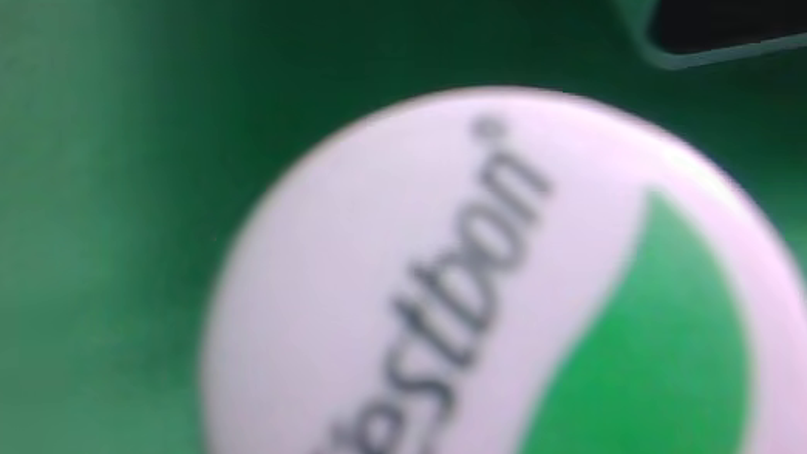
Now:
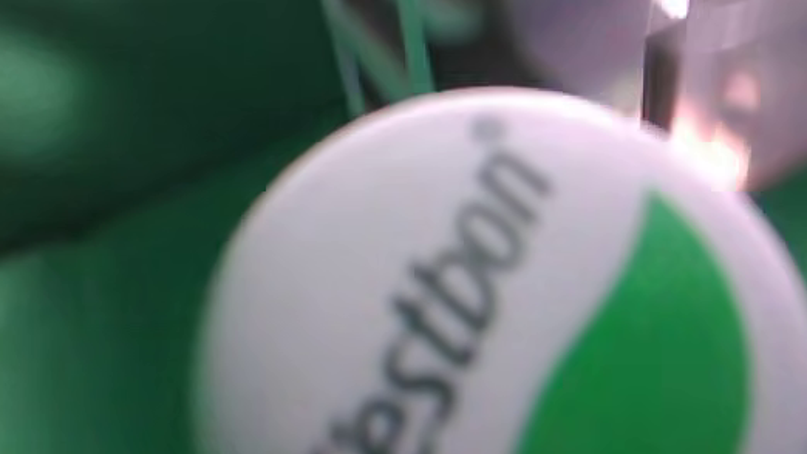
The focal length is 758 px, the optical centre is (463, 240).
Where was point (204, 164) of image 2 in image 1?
out of view
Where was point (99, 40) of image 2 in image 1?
out of view
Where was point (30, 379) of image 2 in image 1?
[147, 36]
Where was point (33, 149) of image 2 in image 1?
out of view
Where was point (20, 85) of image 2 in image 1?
out of view
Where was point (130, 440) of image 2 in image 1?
[249, 132]
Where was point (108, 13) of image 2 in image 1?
out of view
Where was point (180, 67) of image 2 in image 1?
out of view
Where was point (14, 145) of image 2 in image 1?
out of view
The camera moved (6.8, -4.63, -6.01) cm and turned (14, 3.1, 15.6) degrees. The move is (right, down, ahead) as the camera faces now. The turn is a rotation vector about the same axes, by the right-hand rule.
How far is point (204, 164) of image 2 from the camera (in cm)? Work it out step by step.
In image 1: out of view, so can't triangulate
Estimated depth ≈ 65.1 cm
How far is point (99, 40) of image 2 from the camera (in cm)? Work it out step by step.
In image 1: out of view, so can't triangulate
Estimated depth ≈ 54.6 cm
